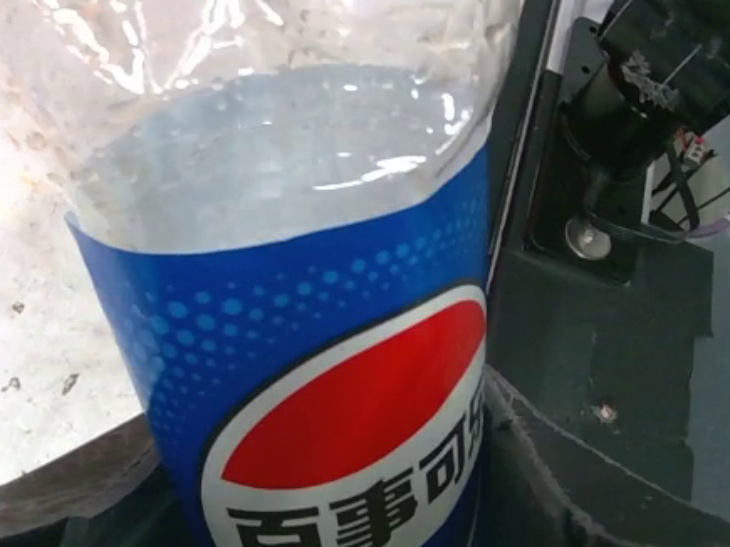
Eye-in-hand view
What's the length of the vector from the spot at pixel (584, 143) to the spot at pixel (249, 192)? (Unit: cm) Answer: 41cm.
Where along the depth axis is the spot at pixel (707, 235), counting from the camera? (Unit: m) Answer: 0.47m.
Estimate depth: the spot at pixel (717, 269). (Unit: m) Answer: 0.46m.
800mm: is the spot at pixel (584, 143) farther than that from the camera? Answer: No.
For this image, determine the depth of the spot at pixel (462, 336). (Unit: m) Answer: 0.09m.
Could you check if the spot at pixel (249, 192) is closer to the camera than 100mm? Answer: Yes.
